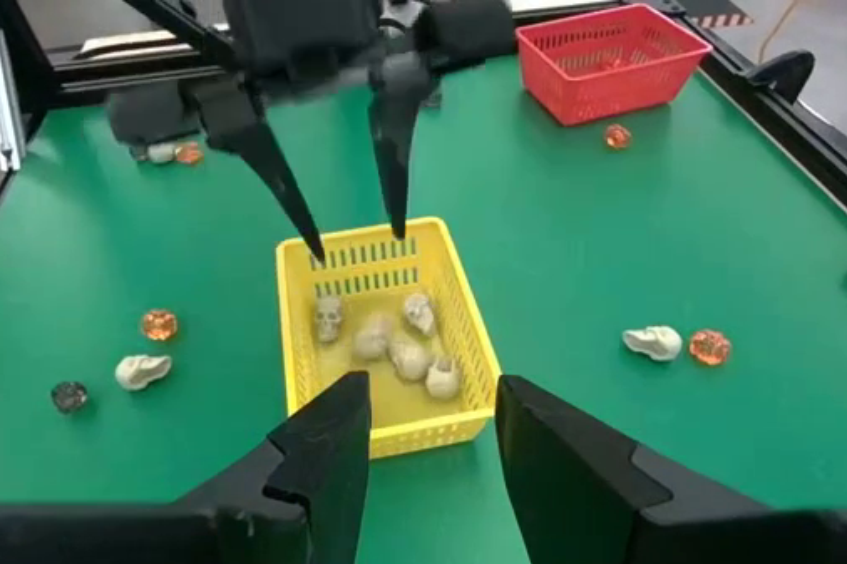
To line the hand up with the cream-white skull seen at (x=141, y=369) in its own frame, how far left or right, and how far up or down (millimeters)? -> The sideways and vertical offset from the gripper's axis to the cream-white skull seen at (x=141, y=369) is 168 millimeters left and 108 millimeters down.
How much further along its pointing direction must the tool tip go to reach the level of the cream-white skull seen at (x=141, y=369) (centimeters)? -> About 22 centimeters along the axis.
